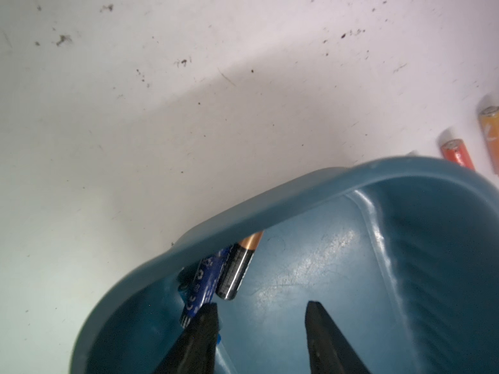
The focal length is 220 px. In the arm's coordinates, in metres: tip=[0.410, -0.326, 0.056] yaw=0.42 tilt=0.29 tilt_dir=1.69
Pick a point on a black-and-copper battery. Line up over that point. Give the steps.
Black-and-copper battery: pixel (239, 264)
Where the gripper would land: (259, 262)
Offset right in the image ≈ -0.011 m
Offset up in the image ≈ 0.006 m
Image right, in the arm's axes = (cos(yaw), sin(yaw)) = (cos(0.42), sin(0.42)) = (0.913, 0.408)
Image up, in the arm's axes = (-sin(yaw), cos(yaw)) = (-0.408, 0.913)
Move = offset right × image right + offset up × image up = -0.011 × (0.913, 0.408) + 0.006 × (-0.408, 0.913) = (-0.012, 0.001) m
Goal = tip + move = (0.410, -0.326) + (-0.012, 0.001) = (0.398, -0.325) m
Length of the move = √((-0.012)² + 0.001²) = 0.012 m
Lined up before moving (within 0.02 m)? 0.012 < 0.02, so yes
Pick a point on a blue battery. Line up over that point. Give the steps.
Blue battery: pixel (202, 284)
Where the gripper would land: (259, 262)
Offset right in the image ≈ -0.032 m
Offset up in the image ≈ -0.003 m
Image right, in the arm's axes = (cos(yaw), sin(yaw)) = (cos(0.42), sin(0.42)) = (0.913, 0.408)
Image up, in the arm's axes = (-sin(yaw), cos(yaw)) = (-0.408, 0.913)
Move = offset right × image right + offset up × image up = -0.032 × (0.913, 0.408) + (-0.003) × (-0.408, 0.913) = (-0.028, -0.016) m
Goal = tip + move = (0.410, -0.326) + (-0.028, -0.016) = (0.382, -0.342) m
Length of the move = √((-0.028)² + (-0.016)²) = 0.032 m
Lined up before moving (within 0.02 m)? 0.032 ≥ 0.02, so no
